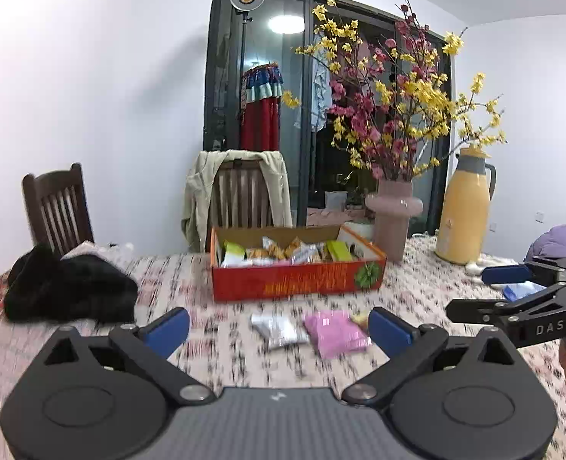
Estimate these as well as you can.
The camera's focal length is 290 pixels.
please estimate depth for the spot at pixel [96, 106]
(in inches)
49.6 inches
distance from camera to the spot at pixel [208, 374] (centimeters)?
30.4 centimeters
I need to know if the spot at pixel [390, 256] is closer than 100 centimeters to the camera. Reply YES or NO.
YES
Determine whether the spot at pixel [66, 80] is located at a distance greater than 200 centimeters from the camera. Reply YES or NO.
NO
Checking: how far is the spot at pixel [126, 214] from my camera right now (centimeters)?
165.2 centimeters
